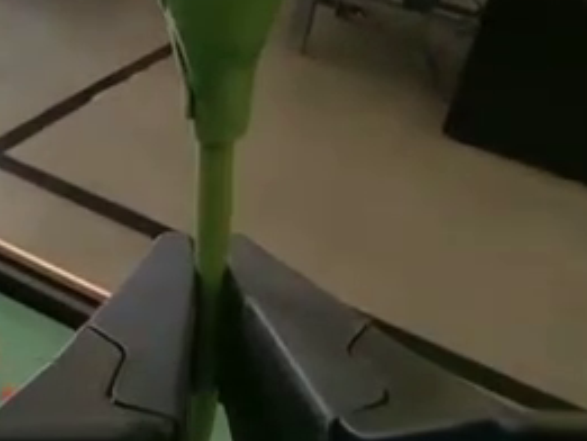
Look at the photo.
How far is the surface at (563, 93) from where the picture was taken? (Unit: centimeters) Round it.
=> about 245 centimeters
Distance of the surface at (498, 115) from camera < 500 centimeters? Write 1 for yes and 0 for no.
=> 1
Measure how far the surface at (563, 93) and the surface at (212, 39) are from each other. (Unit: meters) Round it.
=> about 2.53 meters
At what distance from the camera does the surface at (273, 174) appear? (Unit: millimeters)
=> about 2254 millimeters
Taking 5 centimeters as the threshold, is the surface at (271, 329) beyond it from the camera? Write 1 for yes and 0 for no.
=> 1
